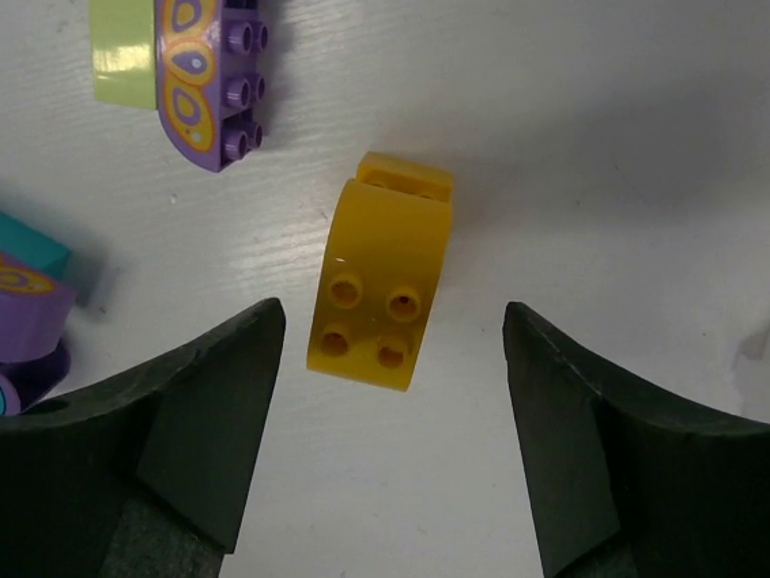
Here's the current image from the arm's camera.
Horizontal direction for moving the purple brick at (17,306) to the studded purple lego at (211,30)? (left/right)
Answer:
right
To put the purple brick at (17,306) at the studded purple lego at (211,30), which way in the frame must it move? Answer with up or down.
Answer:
up
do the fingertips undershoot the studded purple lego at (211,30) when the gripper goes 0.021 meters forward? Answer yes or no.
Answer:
yes
